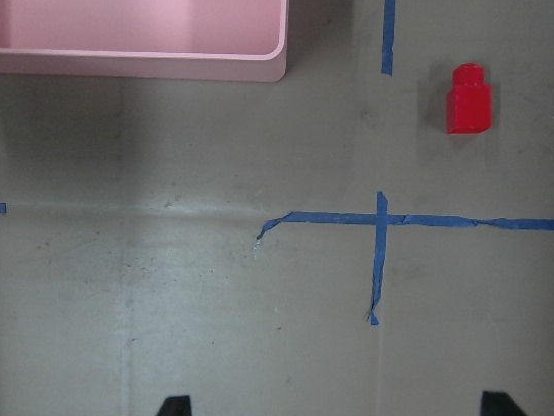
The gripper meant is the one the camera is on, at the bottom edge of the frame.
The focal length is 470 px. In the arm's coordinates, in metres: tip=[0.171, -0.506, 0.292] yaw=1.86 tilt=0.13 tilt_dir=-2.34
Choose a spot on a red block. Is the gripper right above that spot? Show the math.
Red block: at (469, 98)
Where the gripper would land: (332, 293)
Error right in the image ≈ 0.121 m
Error up in the image ≈ 0.171 m
Image right, in the arm's axes = (cos(yaw), sin(yaw)) = (cos(1.86), sin(1.86)) = (-0.285, 0.958)
Image up, in the arm's axes = (-sin(yaw), cos(yaw)) = (-0.958, -0.285)
Move = error right × image right + error up × image up = 0.121 × (-0.285, 0.958) + 0.171 × (-0.958, -0.285) = (-0.198, 0.067) m
Goal = tip + move = (0.171, -0.506) + (-0.198, 0.067) = (-0.027, -0.439) m
Length of the move = √((-0.198)² + 0.067²) = 0.209 m
Lined up (within 0.02 m)? 0.209 ≥ 0.02, so no
